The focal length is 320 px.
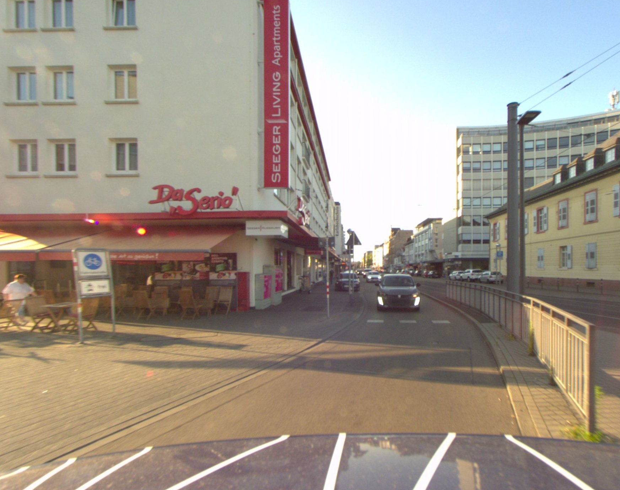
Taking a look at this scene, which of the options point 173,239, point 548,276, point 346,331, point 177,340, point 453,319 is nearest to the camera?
point 177,340

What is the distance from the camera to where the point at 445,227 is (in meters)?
64.8

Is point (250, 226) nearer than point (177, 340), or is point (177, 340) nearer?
point (177, 340)

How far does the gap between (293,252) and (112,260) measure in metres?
12.2

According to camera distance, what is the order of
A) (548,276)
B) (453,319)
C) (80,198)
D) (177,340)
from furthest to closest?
(548,276), (80,198), (453,319), (177,340)

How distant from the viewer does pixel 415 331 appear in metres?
8.83

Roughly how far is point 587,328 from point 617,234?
2024 centimetres

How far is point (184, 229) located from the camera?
1286 centimetres

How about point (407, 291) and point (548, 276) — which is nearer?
point (407, 291)

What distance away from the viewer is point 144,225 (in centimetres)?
1235

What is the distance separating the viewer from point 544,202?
100 feet

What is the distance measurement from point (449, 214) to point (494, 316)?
59.6 m

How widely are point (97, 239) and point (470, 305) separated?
44.0 ft

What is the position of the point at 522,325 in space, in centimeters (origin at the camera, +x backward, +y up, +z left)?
(-541, -146, -388)

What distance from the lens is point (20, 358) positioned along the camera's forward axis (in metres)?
7.15

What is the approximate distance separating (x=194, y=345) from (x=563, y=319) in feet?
36.2

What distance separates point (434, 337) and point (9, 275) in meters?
16.2

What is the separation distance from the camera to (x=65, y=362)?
6615 mm

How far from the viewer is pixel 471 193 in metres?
56.0

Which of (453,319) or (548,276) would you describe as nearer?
(453,319)

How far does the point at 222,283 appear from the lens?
483 inches

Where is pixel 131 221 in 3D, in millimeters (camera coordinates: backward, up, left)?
(-11580, 727, 5878)

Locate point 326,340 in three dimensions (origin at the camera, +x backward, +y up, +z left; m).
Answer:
(-7.79, -2.35, -0.43)
